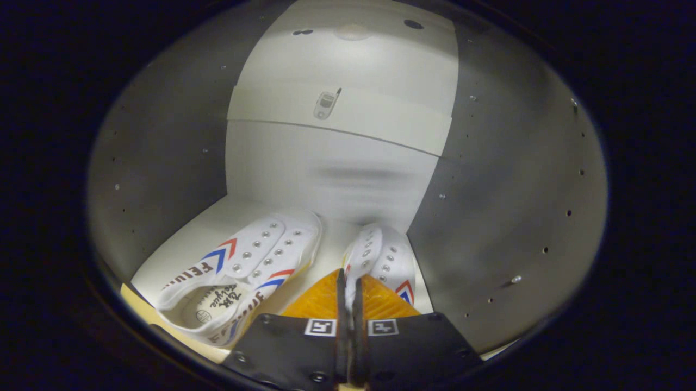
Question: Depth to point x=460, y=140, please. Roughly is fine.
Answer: Measured from the camera, point x=460, y=140 is 18 centimetres away.

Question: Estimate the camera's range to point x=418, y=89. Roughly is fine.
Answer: Point x=418, y=89 lies at roughly 20 centimetres from the camera.

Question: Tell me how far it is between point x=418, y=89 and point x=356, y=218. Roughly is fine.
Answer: The estimated distance from point x=356, y=218 to point x=418, y=89 is 26 centimetres.

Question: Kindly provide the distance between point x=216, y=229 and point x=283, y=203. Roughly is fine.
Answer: Between point x=216, y=229 and point x=283, y=203, the distance is 13 centimetres.

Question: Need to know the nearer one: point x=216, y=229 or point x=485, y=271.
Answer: Looking at point x=216, y=229 and point x=485, y=271, what sits nearer the lens is point x=485, y=271.

